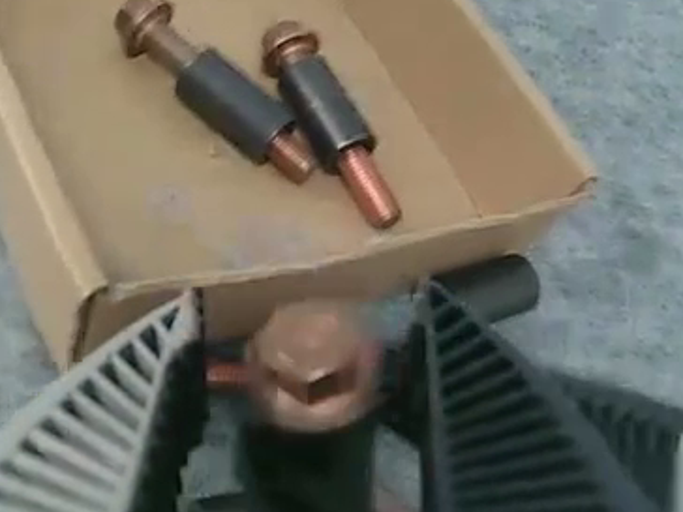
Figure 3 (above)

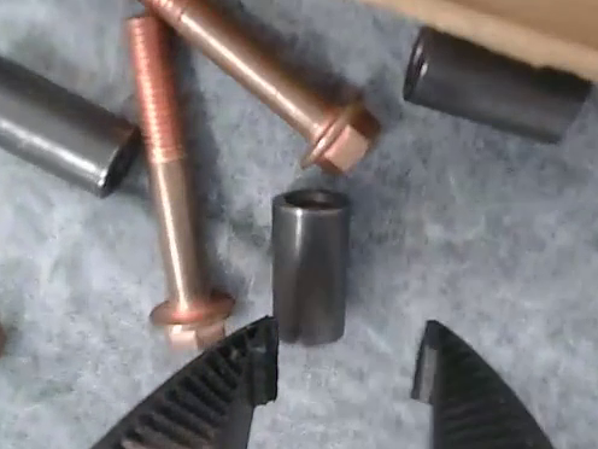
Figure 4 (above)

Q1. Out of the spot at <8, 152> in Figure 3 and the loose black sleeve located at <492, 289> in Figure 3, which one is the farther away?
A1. The loose black sleeve located at <492, 289> in Figure 3.

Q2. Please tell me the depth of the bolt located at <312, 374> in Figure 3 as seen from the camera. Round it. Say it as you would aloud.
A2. Twelve centimetres.

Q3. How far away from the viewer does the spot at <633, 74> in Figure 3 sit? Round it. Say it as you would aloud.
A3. Thirty-four centimetres.

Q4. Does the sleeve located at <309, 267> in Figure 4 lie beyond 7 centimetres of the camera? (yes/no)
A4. Yes.

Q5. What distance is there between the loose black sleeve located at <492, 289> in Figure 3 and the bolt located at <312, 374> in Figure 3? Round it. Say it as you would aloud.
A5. Eleven centimetres.

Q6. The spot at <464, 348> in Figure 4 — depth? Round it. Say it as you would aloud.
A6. Eleven centimetres.

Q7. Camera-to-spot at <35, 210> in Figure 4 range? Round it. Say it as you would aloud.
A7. Fourteen centimetres.

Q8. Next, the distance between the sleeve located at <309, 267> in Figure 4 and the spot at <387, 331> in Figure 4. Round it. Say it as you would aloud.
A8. Four centimetres.

